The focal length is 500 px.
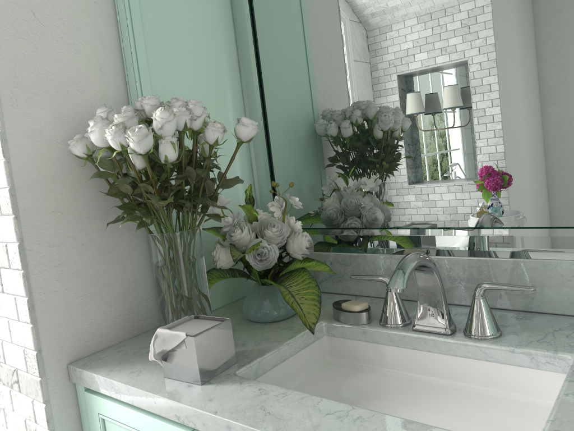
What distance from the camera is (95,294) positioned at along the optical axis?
133cm

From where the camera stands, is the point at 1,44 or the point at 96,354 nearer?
the point at 1,44

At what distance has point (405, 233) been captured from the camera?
141 centimetres

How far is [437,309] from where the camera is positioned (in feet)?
3.86

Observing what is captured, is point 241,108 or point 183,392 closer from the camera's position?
point 183,392

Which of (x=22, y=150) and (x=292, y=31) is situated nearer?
(x=22, y=150)

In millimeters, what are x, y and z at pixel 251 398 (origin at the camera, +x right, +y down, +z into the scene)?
(-69, 394, 961)

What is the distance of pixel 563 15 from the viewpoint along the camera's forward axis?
1.11 m

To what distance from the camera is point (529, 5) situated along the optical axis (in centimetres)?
115

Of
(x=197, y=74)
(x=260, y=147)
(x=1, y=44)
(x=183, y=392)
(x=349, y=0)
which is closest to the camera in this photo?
(x=183, y=392)

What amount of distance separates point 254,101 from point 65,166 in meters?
0.66

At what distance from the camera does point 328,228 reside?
1589 millimetres

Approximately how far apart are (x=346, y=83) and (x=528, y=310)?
30.9 inches

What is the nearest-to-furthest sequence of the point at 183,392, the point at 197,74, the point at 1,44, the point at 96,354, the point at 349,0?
the point at 183,392 < the point at 1,44 < the point at 96,354 < the point at 349,0 < the point at 197,74

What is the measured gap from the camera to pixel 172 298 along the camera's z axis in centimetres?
121

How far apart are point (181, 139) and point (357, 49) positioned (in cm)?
60

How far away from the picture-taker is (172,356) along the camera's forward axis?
108 cm

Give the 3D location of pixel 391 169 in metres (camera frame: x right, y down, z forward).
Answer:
(0.30, -0.07, 1.42)

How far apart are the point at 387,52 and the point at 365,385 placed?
877mm

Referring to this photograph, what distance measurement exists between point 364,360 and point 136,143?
78 centimetres

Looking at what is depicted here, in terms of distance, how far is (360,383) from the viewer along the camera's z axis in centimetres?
120

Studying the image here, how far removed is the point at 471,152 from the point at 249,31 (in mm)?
836

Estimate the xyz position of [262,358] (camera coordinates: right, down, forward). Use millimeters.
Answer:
(-57, 382, 1156)
